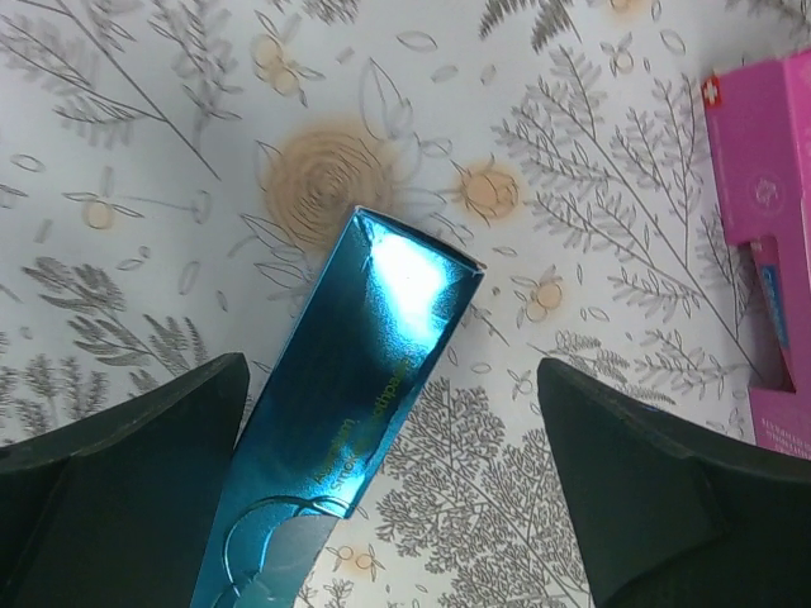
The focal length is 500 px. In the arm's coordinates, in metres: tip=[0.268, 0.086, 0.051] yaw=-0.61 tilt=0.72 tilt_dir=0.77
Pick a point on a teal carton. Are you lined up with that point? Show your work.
Teal carton: at (393, 294)
Spot straight below the gripper: (390, 368)
Gap right in the picture ≈ -0.001 m
Gap up in the picture ≈ 0.025 m
Picture right, in the arm's axes = (cos(yaw), sin(yaw)) = (cos(-0.61), sin(-0.61)) = (0.820, -0.573)
Picture up, in the arm's axes = (-sin(yaw), cos(yaw)) = (0.573, 0.820)
Move = gap right * picture right + gap up * picture up = -0.001 * (0.820, -0.573) + 0.025 * (0.573, 0.820) = (0.014, 0.021) m
Target = tip + move = (0.268, 0.086) + (0.014, 0.021) = (0.282, 0.107) m
Distance to move = sqrt(0.014^2 + 0.021^2) = 0.025 m
Lined up (within 0.02 m)? 0.025 >= 0.02, so no
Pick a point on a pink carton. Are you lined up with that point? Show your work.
Pink carton: at (758, 104)
Spot straight below the gripper: (390, 368)
Gap right in the picture ≈ 0.118 m
Gap up in the picture ≈ 0.080 m
Picture right, in the arm's axes = (cos(yaw), sin(yaw)) = (cos(-0.61), sin(-0.61)) = (0.820, -0.573)
Picture up, in the arm's axes = (-sin(yaw), cos(yaw)) = (0.573, 0.820)
Move = gap right * picture right + gap up * picture up = 0.118 * (0.820, -0.573) + 0.080 * (0.573, 0.820) = (0.143, -0.002) m
Target = tip + move = (0.268, 0.086) + (0.143, -0.002) = (0.411, 0.084) m
Distance to move = sqrt(0.143^2 + (-0.002)^2) = 0.143 m
Lined up (within 0.02 m)? 0.143 >= 0.02, so no
